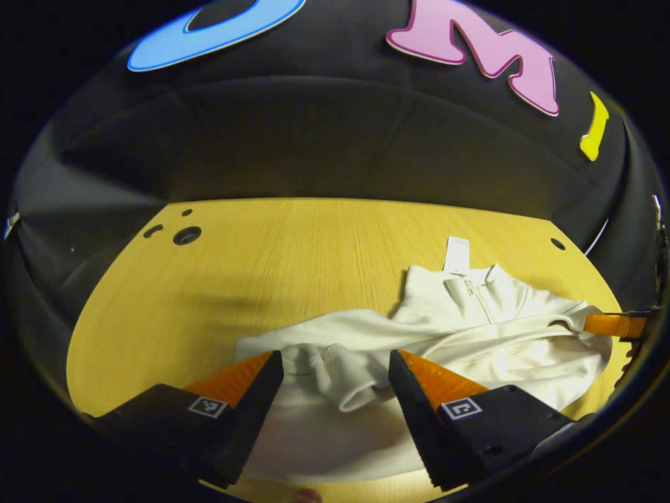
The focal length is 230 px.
Relative to the camera, the spot at (470,386) sits at a depth of 8 centimetres.
From the lens, the spot at (170,242) is about 31 centimetres away.
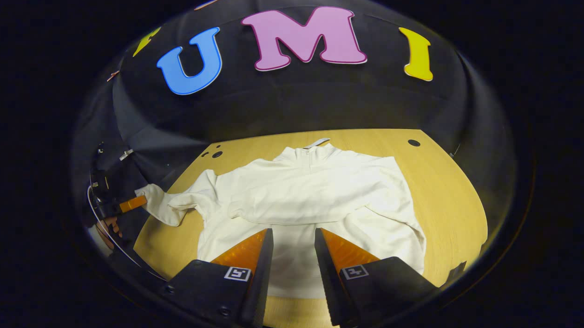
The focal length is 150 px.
Relative to the camera, the spot at (378,163) sits at a depth of 38 centimetres.
From the lens, the spot at (306,106) is about 53 centimetres away.
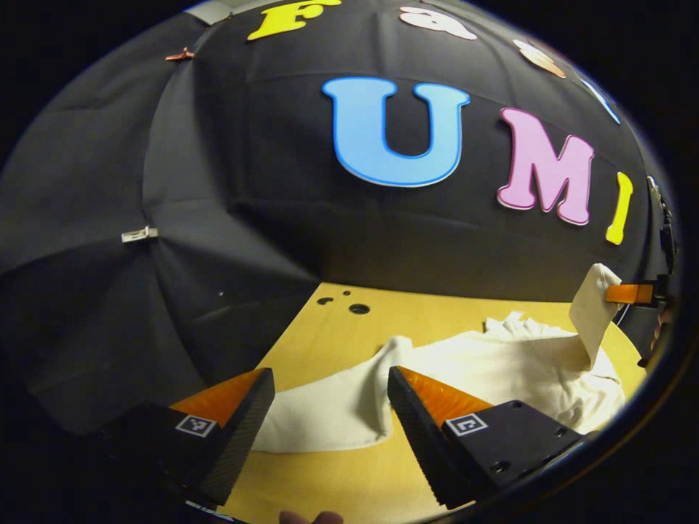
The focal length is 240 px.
Relative to the camera, the spot at (324,251) sits at a depth of 64 centimetres.
From the lens, the spot at (226,310) is about 60 centimetres away.
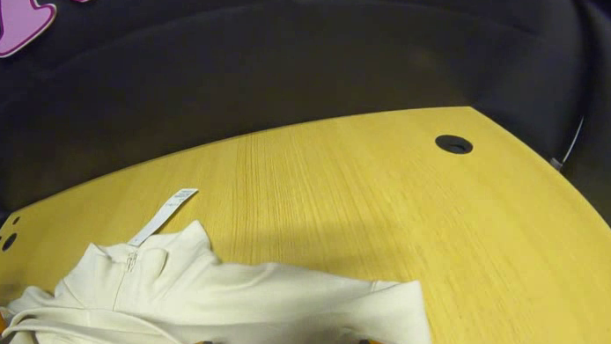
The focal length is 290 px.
Relative to the camera, the spot at (165,303) sits at a depth of 19 centimetres.
From the lens, the spot at (79,319) is about 18 centimetres away.
